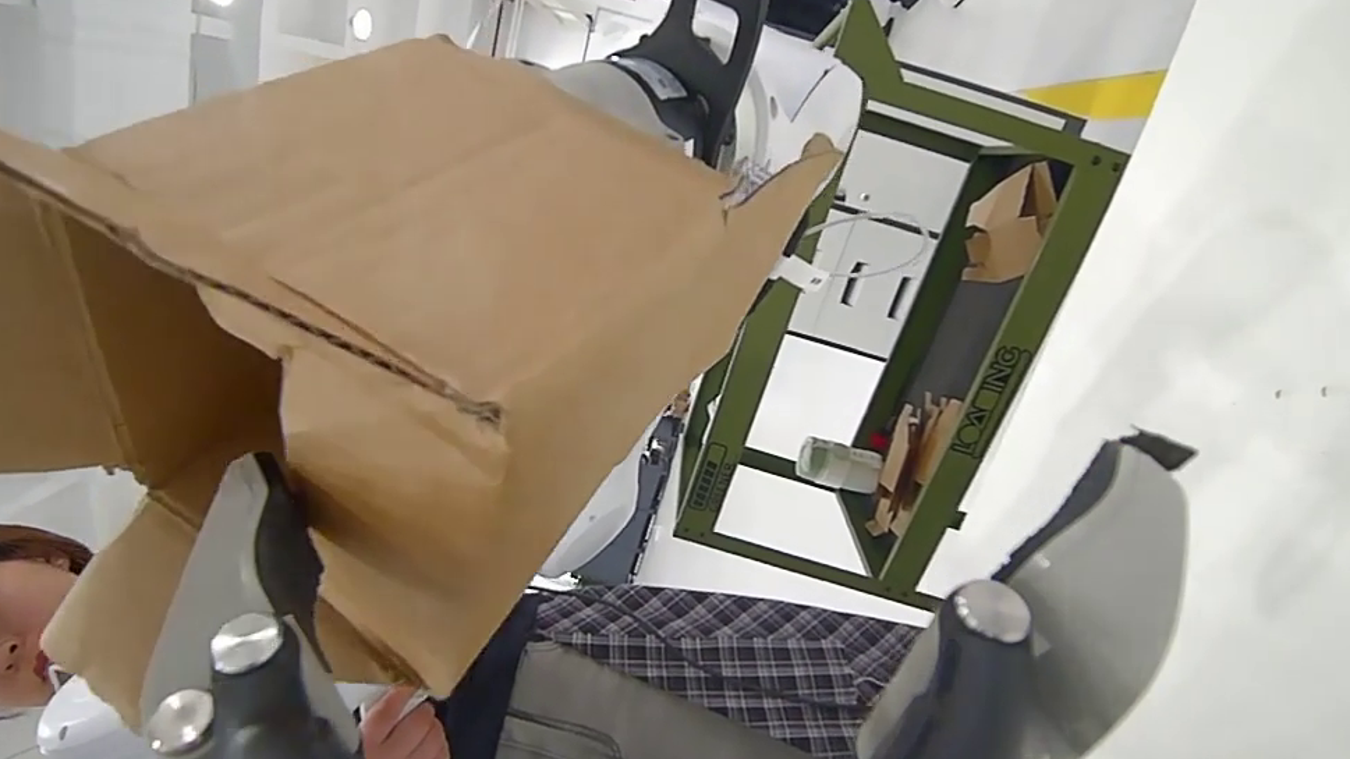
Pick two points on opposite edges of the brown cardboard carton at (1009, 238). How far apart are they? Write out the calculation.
Real size ~ 14.1 cm
Opposite edges: (1007, 280), (1014, 173)
Size in the image = sqrt((1014 - 1007)**2 + (280 - 173)**2) = 107 px
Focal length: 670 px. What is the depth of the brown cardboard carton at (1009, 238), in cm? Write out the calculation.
Distance = focal length * real size / size in the image = 670 * 14.1 / 107 = 88.3 cm
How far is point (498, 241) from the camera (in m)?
0.108
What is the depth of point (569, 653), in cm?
64.1
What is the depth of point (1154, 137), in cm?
40.4
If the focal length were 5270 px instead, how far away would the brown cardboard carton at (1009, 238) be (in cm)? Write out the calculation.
Distance = focal length * real size / size in the image = 5270 * 14.1 / 107 = 694.5 cm
